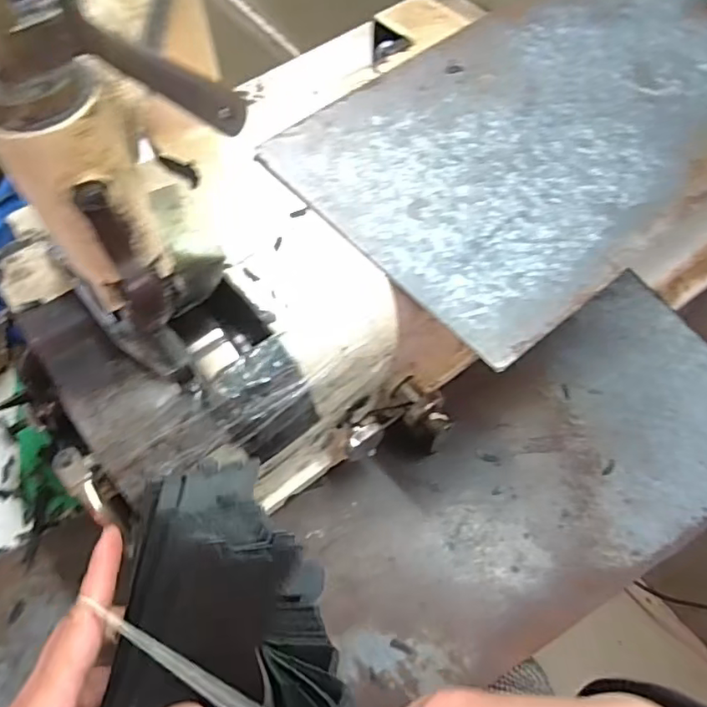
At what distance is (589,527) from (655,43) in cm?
39.8

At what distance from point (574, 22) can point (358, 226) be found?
0.950 ft

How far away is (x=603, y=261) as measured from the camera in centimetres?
38.1

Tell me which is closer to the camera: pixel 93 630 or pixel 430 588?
pixel 93 630

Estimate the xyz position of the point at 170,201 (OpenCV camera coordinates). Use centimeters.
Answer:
(-11.2, -9.2, 34.2)

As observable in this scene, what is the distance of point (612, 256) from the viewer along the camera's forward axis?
1.256ft

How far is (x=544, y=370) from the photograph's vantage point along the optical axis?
1.622 feet

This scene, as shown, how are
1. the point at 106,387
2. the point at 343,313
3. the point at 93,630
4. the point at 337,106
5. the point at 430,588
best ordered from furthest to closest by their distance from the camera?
the point at 337,106
the point at 430,588
the point at 343,313
the point at 106,387
the point at 93,630

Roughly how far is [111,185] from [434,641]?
351 mm

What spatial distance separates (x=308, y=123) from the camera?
0.440 metres

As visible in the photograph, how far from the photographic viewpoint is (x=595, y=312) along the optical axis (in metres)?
0.517

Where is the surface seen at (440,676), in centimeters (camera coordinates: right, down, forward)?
(5.8, 21.9, 37.8)

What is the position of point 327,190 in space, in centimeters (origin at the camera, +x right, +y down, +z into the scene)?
(-2.0, -11.7, 40.9)

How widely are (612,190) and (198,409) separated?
0.320 meters

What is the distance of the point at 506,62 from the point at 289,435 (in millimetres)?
354

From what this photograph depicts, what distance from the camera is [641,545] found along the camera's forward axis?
0.423 m

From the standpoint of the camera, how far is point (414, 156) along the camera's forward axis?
16.73 inches

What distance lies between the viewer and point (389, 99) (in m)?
0.456

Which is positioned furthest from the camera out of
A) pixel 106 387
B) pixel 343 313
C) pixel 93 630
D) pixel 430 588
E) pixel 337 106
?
pixel 337 106

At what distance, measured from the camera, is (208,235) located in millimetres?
388

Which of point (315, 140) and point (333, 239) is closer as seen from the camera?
point (333, 239)

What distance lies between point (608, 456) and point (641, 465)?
0.080ft

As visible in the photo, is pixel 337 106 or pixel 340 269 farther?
pixel 337 106
